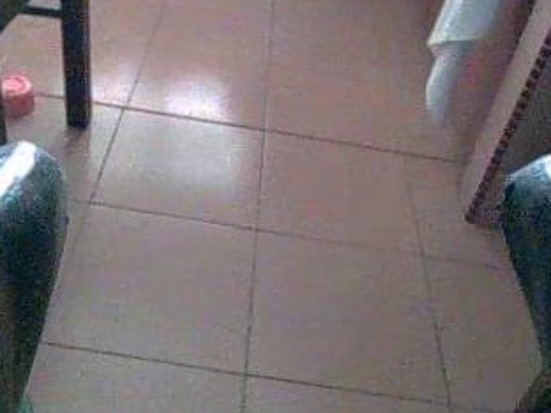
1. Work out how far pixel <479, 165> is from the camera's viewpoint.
~1163 mm
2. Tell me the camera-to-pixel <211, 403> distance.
~885 mm
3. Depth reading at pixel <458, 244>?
~1134 mm
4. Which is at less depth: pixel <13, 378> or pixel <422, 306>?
pixel <13, 378>
